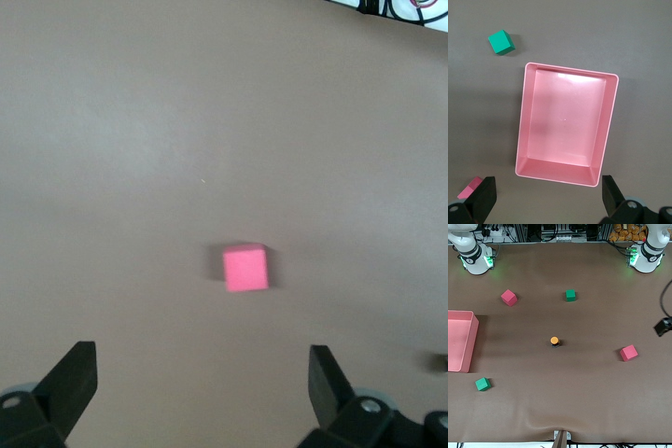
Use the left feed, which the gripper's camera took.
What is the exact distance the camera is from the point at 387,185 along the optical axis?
569 millimetres

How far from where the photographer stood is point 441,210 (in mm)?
568

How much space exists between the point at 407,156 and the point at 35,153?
0.600m

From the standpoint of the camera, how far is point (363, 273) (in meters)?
0.583

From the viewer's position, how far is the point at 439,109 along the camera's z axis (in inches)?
21.81

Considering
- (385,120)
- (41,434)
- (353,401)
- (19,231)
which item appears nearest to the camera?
(41,434)

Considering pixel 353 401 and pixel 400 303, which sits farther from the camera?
pixel 400 303

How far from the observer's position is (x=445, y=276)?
576 millimetres

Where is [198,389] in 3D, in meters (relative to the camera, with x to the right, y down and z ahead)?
(-0.044, 0.283, 0.617)

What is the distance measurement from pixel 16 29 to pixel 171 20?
0.253m

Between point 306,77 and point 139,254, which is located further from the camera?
point 139,254

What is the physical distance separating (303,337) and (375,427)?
0.528 meters

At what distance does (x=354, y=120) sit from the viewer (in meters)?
0.563

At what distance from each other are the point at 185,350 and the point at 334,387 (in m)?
0.532

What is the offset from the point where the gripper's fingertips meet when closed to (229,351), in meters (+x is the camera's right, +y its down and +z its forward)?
(0.018, 0.151, 0.444)

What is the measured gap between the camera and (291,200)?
0.580 m

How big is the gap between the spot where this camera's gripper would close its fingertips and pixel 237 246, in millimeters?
415

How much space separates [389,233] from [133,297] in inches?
17.09

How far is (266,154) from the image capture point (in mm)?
576

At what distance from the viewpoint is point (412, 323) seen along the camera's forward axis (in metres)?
0.586

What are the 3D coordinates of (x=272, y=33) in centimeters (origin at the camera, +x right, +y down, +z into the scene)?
(7.6, -29.4, 55.9)

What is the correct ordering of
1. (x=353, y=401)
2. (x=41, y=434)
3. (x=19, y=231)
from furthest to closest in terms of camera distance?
(x=19, y=231), (x=353, y=401), (x=41, y=434)

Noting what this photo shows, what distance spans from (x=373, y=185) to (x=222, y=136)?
25.2cm

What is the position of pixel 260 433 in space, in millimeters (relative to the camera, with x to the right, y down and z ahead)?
(64, 363, 617)

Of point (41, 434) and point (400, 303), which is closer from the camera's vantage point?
point (41, 434)

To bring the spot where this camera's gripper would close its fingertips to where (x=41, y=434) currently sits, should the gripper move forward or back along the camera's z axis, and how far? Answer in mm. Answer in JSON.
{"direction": "back", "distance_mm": 76}

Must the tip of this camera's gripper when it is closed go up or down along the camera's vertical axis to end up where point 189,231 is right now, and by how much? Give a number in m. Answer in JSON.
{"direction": "up", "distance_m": 0.052}
